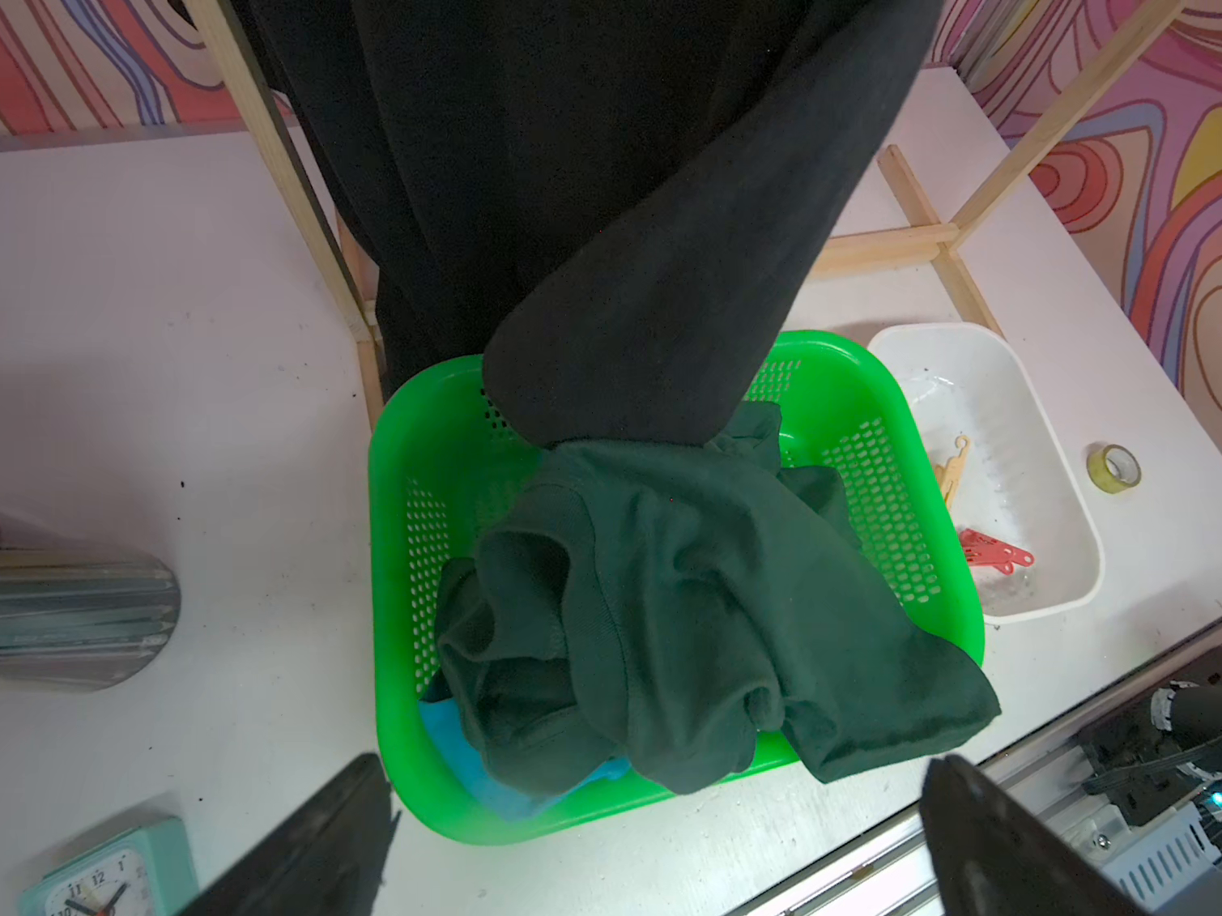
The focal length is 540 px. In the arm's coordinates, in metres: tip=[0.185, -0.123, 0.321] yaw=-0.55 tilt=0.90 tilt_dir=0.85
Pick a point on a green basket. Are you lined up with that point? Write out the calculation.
Green basket: at (449, 463)
Spot straight below the gripper: (572, 753)
Offset right in the image ≈ -0.090 m
Offset up in the image ≈ 0.175 m
Image right, in the arm's axes = (cos(yaw), sin(yaw)) = (cos(-0.55), sin(-0.55)) = (0.853, -0.523)
Image up, in the arm's axes = (-sin(yaw), cos(yaw)) = (0.523, 0.853)
Move = offset right * image right + offset up * image up = -0.090 * (0.853, -0.523) + 0.175 * (0.523, 0.853) = (0.015, 0.196) m
Target = tip + move = (0.185, -0.123) + (0.015, 0.196) = (0.200, 0.073) m
Distance to move = sqrt(0.015^2 + 0.196^2) = 0.197 m
Lined up (within 0.02 m)? 0.197 >= 0.02, so no
